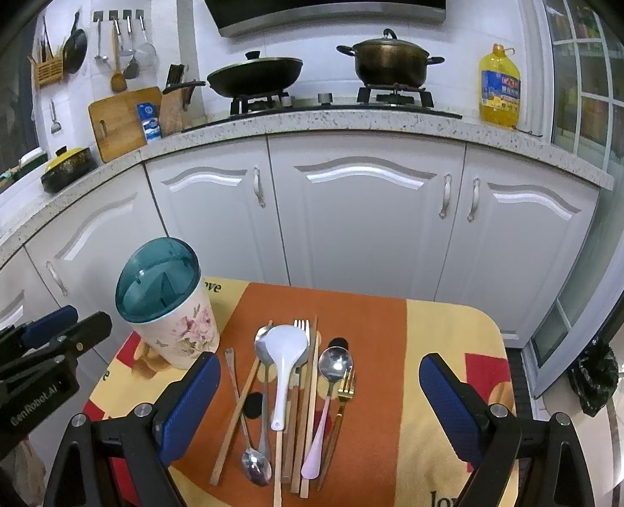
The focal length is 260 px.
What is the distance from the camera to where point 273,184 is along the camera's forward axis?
0.63 m

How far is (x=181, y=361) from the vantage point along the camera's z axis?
284mm

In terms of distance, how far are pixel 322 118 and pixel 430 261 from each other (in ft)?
1.43

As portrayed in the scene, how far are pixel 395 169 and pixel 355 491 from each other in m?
0.57

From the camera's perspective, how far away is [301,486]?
172mm

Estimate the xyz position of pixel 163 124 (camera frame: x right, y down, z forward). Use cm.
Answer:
(-64.4, -59.1, 90.3)

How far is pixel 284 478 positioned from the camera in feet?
0.58

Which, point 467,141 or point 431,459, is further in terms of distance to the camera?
point 467,141

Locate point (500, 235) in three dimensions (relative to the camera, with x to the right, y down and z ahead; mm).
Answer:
(471, -60, 525)

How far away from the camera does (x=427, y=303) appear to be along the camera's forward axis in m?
0.36

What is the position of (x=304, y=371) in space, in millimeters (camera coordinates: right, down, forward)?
(-9, 142, 291)

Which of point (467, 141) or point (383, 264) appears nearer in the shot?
point (467, 141)

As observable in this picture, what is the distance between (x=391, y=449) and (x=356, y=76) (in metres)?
1.16

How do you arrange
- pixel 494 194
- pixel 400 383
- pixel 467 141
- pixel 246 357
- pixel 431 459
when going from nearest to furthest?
pixel 431 459 → pixel 400 383 → pixel 246 357 → pixel 467 141 → pixel 494 194

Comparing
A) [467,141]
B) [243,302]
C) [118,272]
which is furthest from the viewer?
[118,272]

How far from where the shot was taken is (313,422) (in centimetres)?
23.4

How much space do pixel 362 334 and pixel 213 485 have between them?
0.878 feet

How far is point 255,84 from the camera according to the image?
2.201 feet

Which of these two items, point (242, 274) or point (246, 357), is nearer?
point (246, 357)

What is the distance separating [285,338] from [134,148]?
1063 mm

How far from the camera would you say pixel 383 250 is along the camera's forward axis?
0.65 metres

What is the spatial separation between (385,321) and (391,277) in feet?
1.20

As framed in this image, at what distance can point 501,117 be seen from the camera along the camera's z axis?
2.179 feet
